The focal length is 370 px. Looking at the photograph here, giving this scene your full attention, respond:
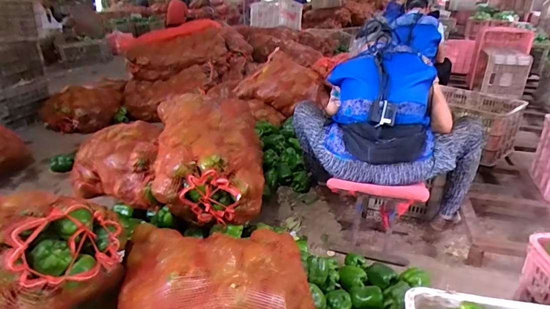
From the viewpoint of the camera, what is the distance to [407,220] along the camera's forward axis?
67.04 inches

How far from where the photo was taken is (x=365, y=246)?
1.544 m

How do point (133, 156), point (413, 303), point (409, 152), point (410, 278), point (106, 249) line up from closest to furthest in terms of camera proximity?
1. point (413, 303)
2. point (106, 249)
3. point (410, 278)
4. point (409, 152)
5. point (133, 156)

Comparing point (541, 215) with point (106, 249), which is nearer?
point (106, 249)

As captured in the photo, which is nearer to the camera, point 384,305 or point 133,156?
point 384,305

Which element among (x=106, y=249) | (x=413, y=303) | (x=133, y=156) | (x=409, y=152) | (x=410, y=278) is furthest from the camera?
(x=133, y=156)

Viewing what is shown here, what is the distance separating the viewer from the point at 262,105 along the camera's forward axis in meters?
2.545

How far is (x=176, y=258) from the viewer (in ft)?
3.014

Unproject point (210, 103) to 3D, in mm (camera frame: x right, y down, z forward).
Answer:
(-312, -246, 1788)

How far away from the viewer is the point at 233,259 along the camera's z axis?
904 millimetres

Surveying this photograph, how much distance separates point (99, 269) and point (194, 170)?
1.494ft

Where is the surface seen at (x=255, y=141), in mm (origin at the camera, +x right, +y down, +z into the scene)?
(-87, -58, 1667)

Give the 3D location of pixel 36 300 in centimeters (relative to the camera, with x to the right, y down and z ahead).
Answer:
(-60.4, 37.0, 93.6)

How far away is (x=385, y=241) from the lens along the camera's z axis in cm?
158.3

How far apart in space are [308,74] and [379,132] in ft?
4.096

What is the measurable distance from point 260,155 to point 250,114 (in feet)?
3.213

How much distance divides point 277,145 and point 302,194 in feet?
1.410

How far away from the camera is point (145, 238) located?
117.7 cm

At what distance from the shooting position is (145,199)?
1956mm

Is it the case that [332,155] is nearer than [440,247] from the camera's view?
Yes

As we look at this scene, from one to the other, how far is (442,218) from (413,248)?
0.202 m

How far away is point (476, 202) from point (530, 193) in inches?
15.62

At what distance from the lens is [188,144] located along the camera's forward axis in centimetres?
142.9
